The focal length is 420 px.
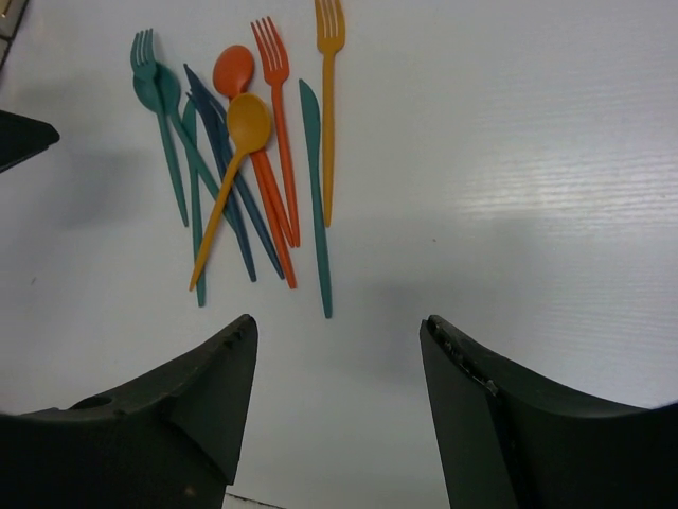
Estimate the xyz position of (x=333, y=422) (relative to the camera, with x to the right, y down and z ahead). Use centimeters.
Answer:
(-0.9, 13.5, 34.0)

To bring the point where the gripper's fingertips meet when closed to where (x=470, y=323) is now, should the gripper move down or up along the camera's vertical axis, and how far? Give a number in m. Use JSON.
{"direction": "down", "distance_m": 0.024}

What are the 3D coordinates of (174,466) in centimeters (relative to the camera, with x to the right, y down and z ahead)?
(-3.1, 3.8, 7.5)

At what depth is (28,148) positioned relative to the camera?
0.908 ft

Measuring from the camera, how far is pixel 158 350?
1.327 ft

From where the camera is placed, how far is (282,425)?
1.177 feet

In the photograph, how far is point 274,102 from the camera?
32.9 centimetres

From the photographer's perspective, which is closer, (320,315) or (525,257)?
(525,257)

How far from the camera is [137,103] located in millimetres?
388

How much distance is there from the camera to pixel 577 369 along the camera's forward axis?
0.270 metres

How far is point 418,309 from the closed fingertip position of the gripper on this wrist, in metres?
0.168

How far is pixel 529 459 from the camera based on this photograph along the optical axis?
64mm

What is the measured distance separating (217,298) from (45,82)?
11.92 inches

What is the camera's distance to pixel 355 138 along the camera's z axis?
31.2 cm

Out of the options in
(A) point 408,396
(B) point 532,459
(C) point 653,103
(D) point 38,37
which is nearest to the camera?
(B) point 532,459

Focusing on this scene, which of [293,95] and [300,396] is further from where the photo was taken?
[300,396]

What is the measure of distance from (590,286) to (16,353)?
23.57 inches

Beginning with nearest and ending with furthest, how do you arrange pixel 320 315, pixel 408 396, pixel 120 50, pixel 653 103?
pixel 653 103
pixel 408 396
pixel 320 315
pixel 120 50

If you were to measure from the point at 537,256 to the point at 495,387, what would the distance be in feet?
0.712

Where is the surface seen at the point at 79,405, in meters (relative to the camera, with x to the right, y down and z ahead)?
(-0.049, 0.027, 0.076)

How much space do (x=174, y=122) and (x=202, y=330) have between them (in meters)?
0.188

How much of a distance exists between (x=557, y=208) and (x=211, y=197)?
0.274 meters

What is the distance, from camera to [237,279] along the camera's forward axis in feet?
1.188

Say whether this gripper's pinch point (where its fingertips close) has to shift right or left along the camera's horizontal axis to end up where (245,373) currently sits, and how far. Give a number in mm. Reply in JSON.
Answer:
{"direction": "left", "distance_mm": 29}

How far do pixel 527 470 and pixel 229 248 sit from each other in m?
0.327

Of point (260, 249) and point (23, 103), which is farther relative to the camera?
point (23, 103)

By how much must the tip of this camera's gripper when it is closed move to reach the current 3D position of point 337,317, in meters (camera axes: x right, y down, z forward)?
(-0.003, 0.024, 0.182)
